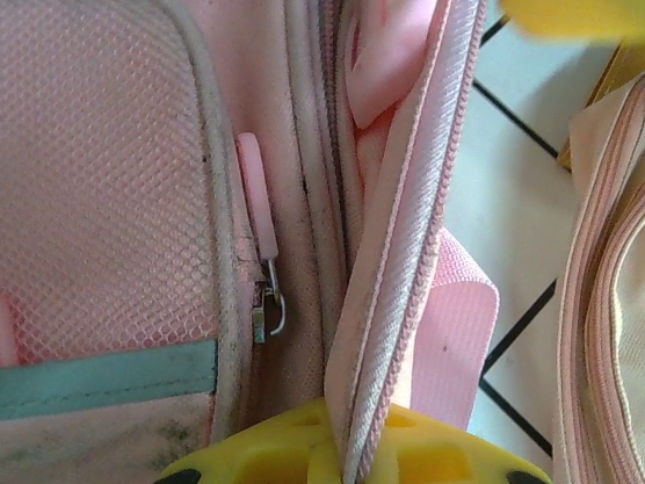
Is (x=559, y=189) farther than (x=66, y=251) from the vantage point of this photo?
Yes

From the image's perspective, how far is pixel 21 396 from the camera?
100mm

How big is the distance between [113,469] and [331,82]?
107 mm

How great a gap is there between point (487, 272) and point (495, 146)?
58mm

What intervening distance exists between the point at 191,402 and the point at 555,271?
0.516ft

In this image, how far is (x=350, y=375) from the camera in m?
0.07

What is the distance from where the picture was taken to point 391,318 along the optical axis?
6.9 cm

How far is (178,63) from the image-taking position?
4.63 inches

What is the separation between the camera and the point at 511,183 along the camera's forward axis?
0.20 m

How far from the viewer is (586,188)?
0.550ft

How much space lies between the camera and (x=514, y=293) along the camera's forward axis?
0.19 metres

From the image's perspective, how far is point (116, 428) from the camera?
0.10 metres

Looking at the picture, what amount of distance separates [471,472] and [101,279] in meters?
0.09

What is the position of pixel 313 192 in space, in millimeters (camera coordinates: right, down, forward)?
(-2, -12, 116)

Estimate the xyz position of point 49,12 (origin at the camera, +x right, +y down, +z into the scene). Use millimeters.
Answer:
(-69, -58, 120)

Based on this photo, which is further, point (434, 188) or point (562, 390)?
point (562, 390)

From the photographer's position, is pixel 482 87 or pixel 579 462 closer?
pixel 579 462

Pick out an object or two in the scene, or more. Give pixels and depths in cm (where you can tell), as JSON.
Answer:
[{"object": "mesh pocket", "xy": [84, 173]}, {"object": "metal zip slider", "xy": [260, 313], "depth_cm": 11.0}]
